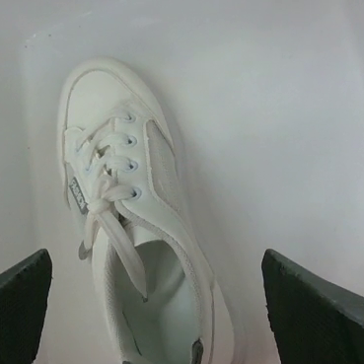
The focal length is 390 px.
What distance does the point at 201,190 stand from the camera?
276 millimetres

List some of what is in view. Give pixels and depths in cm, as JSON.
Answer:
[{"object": "shoe", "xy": [136, 252], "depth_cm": 19.5}]

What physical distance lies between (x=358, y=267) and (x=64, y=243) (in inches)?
8.07

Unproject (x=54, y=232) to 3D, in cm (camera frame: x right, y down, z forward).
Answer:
(-10.0, 3.9, 29.5)

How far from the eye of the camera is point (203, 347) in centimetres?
17.1

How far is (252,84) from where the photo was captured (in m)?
0.284

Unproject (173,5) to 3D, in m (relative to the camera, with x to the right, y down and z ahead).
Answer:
(-0.007, -0.140, 0.314)

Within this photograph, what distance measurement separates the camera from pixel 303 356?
10.5 centimetres

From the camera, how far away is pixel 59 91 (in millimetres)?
322

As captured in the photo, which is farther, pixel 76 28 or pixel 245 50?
pixel 76 28

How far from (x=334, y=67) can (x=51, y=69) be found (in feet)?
0.731

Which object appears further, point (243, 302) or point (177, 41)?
point (177, 41)

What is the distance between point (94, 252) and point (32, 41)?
228 mm

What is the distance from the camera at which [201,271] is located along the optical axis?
195mm

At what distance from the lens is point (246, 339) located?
0.222 m

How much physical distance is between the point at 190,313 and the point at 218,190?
10.2 cm

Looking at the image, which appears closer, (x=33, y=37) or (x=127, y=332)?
(x=127, y=332)

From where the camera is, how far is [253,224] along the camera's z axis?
10.29 inches
